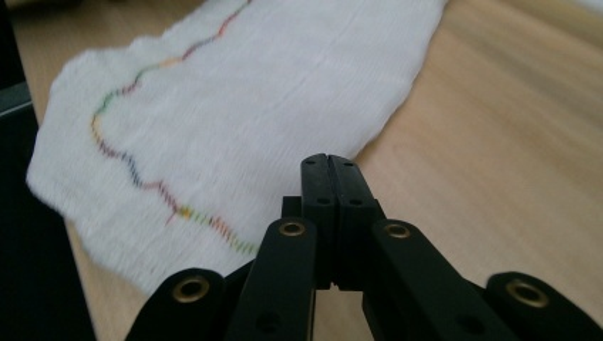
the spot at pixel (511,60) distance from lens:
16.9 centimeters.
range the spot at pixel (152,157) to the spot at pixel (104,132):
3.4 centimeters.
lens-to-spot at pixel (104,132) distance:
15.6 centimeters.
the spot at pixel (152,157) camera distance:
14.6 centimeters.
additional distance the spot at pixel (147,144) beyond the spot at pixel (306,247):
8.7 centimeters.
distance from the spot at pixel (511,60) to the spot at pixel (509,34):
2.4 centimeters.
the spot at pixel (492,229) distance from the spot at pixel (147,144):
15.7 centimeters.
the spot at pixel (509,34) camera range:
18.1 centimeters.
